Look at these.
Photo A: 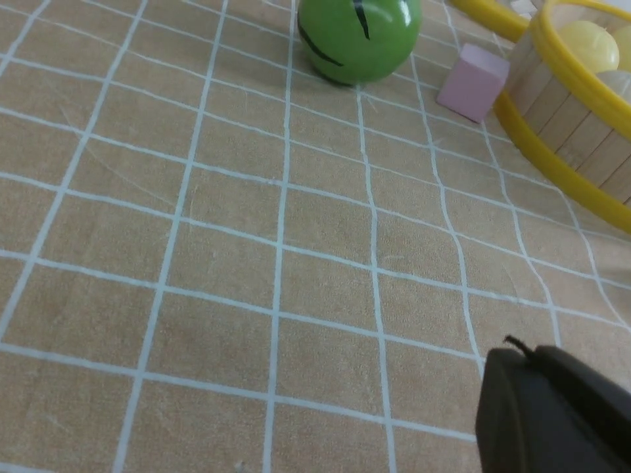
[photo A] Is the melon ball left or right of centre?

right

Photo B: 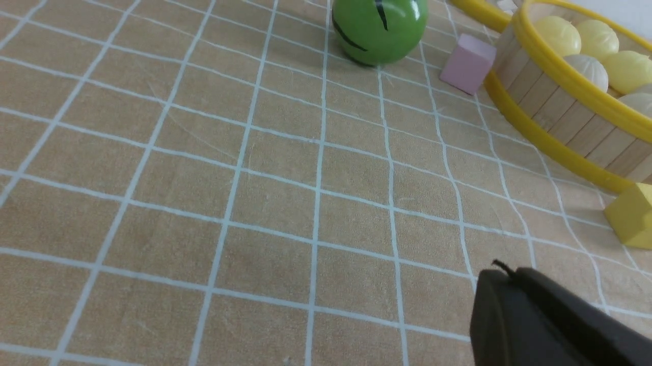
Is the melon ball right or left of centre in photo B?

right

